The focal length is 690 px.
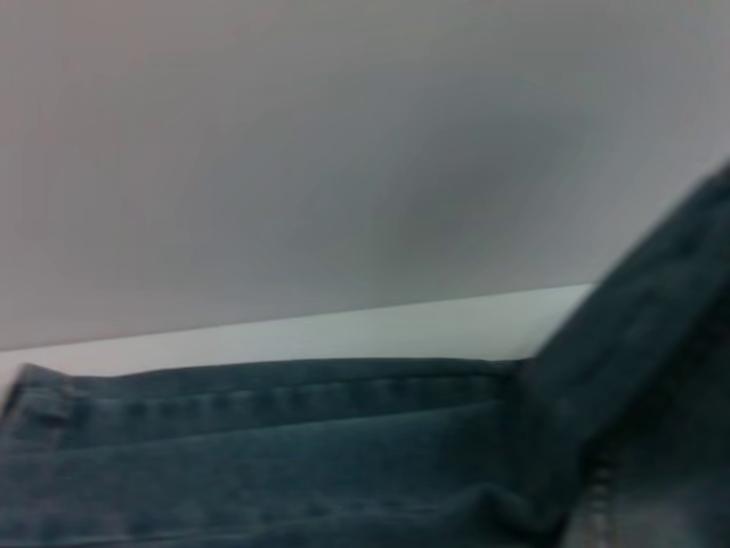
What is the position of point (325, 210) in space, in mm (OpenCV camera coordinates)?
(-16, -34, 353)

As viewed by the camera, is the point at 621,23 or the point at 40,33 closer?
the point at 40,33

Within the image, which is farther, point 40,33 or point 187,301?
point 187,301

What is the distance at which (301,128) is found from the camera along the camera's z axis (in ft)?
1.031

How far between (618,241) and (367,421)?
0.220m

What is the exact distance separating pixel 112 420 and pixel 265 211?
119 mm

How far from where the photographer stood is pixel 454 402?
37.0 centimetres

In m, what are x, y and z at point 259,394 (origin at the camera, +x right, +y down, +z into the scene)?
(-0.049, 0.058, 0.344)

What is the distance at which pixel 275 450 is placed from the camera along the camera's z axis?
0.320m

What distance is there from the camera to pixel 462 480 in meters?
0.333

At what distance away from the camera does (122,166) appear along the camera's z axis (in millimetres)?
295

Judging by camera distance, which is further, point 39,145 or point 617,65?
point 617,65

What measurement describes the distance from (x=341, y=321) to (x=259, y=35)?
6.93 inches

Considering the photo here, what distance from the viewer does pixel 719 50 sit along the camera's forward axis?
1.180 ft

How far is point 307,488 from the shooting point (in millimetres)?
308

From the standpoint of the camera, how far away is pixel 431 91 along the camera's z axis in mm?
326

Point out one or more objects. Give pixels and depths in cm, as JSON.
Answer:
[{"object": "flat leg fabric", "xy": [285, 457], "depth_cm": 31.9}]

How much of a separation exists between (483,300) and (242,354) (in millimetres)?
165
